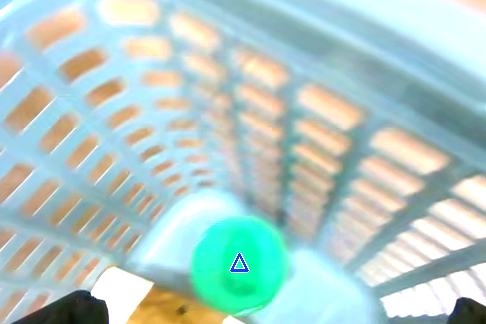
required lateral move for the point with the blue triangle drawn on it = left
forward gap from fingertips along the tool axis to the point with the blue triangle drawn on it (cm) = 13.2
